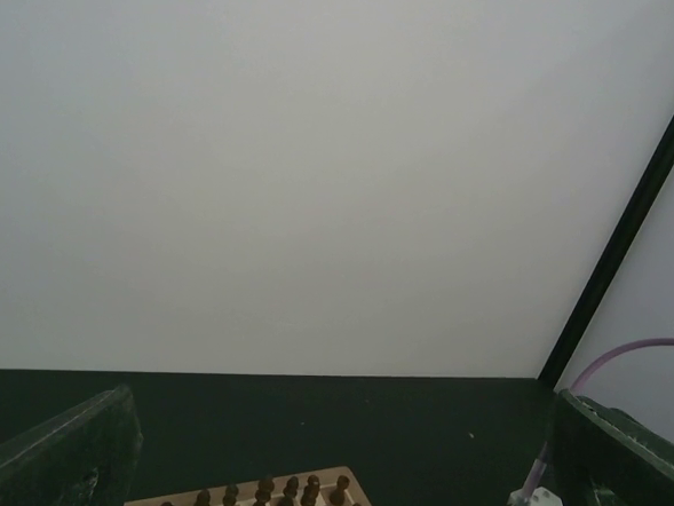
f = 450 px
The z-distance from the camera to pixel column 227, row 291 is 66.2 cm.
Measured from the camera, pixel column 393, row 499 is 54.4 cm away.
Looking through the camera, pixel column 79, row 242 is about 56.6 cm away.
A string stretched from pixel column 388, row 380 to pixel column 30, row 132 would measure 63.6 cm.
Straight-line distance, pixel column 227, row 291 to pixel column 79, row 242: 20.2 cm.
